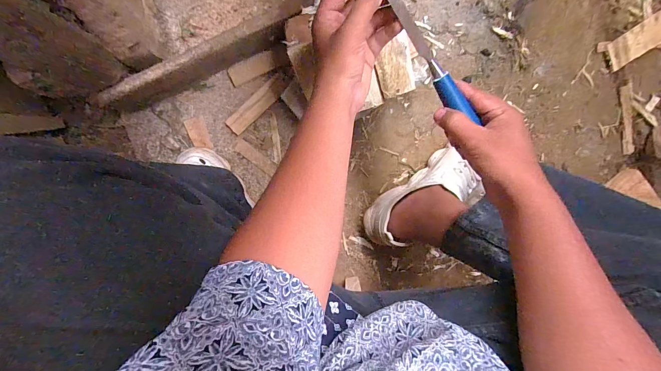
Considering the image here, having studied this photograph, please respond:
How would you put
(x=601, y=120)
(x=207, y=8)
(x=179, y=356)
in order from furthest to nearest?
(x=601, y=120) → (x=207, y=8) → (x=179, y=356)

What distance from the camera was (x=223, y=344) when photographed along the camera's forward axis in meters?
0.18

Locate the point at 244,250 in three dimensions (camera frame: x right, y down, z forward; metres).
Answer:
(-0.066, 0.050, 0.238)

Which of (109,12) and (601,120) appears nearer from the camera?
(109,12)

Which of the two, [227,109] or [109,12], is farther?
[227,109]

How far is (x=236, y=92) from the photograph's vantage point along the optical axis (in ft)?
1.86

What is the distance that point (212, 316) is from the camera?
7.35 inches

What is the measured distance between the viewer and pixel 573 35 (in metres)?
0.59

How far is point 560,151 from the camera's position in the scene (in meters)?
0.62

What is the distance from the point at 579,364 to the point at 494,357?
0.07 metres

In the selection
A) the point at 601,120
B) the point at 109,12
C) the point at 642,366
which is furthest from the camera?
the point at 601,120

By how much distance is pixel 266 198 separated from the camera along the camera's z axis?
268mm

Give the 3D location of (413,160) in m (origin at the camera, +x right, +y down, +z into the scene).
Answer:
(0.161, -0.049, 0.603)

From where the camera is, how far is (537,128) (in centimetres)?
61.5

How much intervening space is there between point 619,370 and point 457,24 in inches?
21.74

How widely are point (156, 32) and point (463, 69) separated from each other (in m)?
0.56

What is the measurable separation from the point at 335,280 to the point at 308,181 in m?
0.41

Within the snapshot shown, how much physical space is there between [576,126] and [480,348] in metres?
0.54

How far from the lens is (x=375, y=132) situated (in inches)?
23.48

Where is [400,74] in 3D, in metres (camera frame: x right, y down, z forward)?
(0.100, -0.159, 0.449)

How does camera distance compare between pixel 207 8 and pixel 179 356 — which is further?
pixel 207 8

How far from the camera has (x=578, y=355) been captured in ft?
0.82

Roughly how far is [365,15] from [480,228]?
12.06 inches
